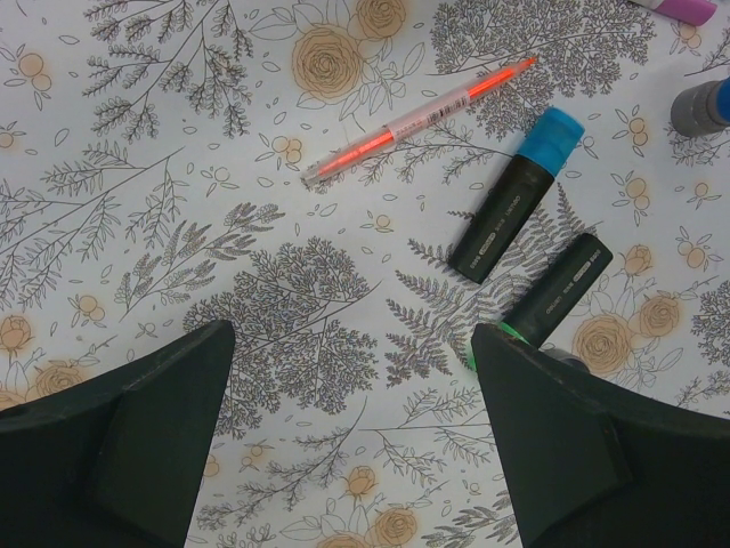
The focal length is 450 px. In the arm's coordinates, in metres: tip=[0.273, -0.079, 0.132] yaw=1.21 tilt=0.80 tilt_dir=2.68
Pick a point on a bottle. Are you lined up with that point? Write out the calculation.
Bottle: at (700, 109)
Spot straight below the gripper: (335, 292)
Offset right in the picture: about 0.204 m
Offset up in the picture: about 0.104 m
Picture right, in the arm's axes = (cos(yaw), sin(yaw)) = (cos(1.21), sin(1.21)) = (0.353, 0.936)
Picture up, in the arm's axes = (-sin(yaw), cos(yaw)) = (-0.936, 0.353)
Move = offset right * picture right + offset up * picture up = 0.204 * (0.353, 0.936) + 0.104 * (-0.936, 0.353) = (-0.025, 0.228) m
New position = tip + move = (0.273, -0.079) + (-0.025, 0.228) = (0.248, 0.149) m
Distance to move = sqrt((-0.025)^2 + 0.228^2) = 0.229 m
Lined up (within 0.02 m)? 0.229 >= 0.02, so no
